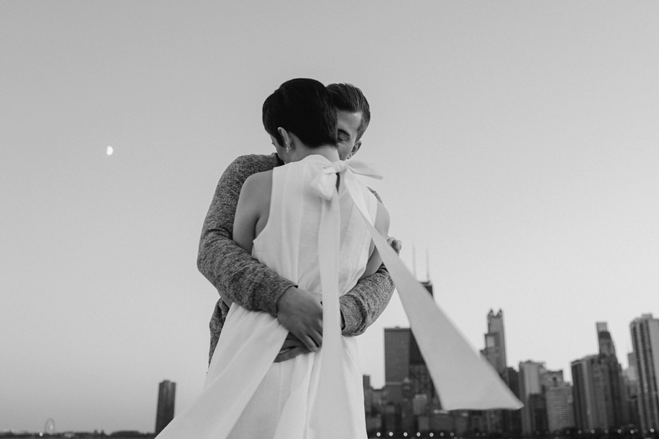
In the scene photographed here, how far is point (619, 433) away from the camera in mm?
79500

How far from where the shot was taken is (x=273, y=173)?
1.44 m

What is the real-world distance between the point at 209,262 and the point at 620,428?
92.3 metres

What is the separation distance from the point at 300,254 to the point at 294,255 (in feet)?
0.05

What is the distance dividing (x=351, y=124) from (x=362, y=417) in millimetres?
1260

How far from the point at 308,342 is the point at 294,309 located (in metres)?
0.08

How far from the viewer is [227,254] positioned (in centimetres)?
140

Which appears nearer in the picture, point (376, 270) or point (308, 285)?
point (308, 285)

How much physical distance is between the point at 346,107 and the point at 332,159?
2.59ft

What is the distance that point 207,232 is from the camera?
1525mm

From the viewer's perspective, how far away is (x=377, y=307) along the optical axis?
1.50 m

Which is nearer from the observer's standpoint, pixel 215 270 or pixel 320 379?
pixel 320 379

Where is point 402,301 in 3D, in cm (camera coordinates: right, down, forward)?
(14, 16, 115)

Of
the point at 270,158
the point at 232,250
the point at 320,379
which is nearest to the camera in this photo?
the point at 320,379

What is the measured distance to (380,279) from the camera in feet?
5.20

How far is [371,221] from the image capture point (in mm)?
1458

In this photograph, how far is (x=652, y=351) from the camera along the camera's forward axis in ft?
261

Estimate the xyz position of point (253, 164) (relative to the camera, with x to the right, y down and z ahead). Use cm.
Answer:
(-25, -18, 191)

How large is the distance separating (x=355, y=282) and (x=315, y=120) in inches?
16.8

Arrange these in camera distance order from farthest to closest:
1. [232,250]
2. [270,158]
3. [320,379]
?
1. [270,158]
2. [232,250]
3. [320,379]

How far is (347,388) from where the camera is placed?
1.27 m

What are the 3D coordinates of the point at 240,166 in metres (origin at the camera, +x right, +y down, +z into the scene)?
(-0.28, -0.17, 1.85)

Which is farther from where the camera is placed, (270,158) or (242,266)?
(270,158)
